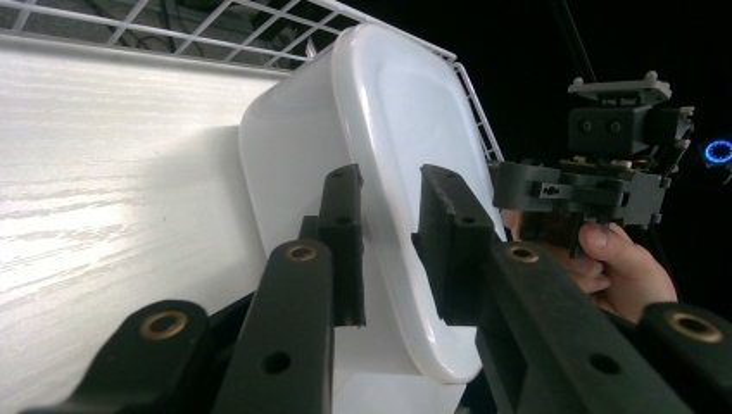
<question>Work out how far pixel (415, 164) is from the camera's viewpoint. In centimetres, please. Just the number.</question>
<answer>13.5</answer>
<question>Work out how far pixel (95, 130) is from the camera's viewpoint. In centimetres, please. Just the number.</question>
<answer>12.0</answer>
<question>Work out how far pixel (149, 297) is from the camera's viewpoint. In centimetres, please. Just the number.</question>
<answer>11.6</answer>
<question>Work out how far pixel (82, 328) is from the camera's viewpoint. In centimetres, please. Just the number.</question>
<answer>10.0</answer>
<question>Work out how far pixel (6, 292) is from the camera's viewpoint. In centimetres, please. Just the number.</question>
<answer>9.2</answer>
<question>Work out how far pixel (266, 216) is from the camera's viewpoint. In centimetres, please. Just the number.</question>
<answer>14.8</answer>
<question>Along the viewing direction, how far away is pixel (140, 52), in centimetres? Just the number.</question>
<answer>14.0</answer>
